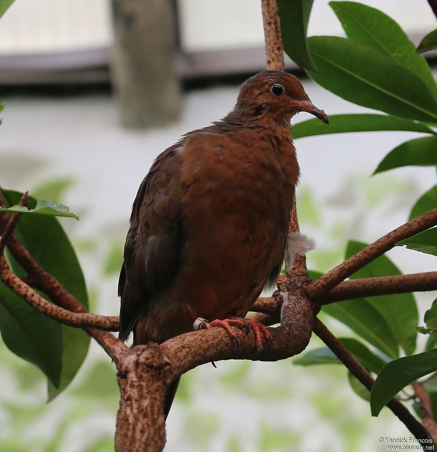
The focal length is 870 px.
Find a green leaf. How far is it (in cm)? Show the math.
Pixel: (390, 303)
Opposite edges: (353, 240), (415, 347)
Apparent size = √((415 - 353)² + (347 - 240)²) = 124 px
Physical size ≈ 10.0 cm
Distance = focal length × physical size / apparent size = 870 × 10.0 / 124 = 70.2 cm
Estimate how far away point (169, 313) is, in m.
0.663
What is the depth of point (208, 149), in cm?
65.0
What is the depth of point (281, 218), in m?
0.654
